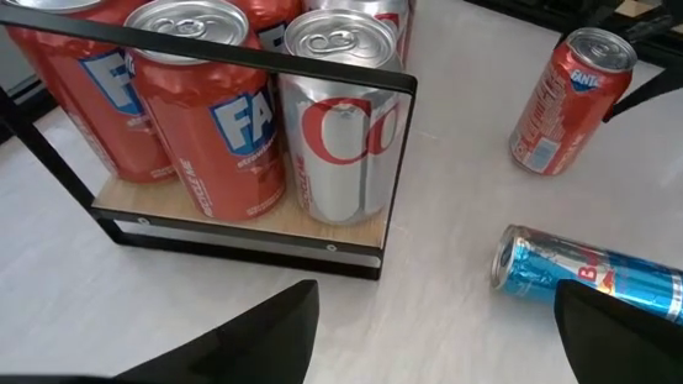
If the blue can @ column 539, row 258 were picked up and set down at the silver can @ column 339, row 115, it would have traveled across the image to the left.
direction to move the silver can @ column 339, row 115 to reach the red can @ column 586, row 78, left or right: right
the depth move for the silver can @ column 339, row 115 to reach the blue can @ column 539, row 258, relative to the camera, is farther
Compared with the silver can @ column 339, row 115, the red can @ column 586, row 78 is, in distance from the camera, farther.
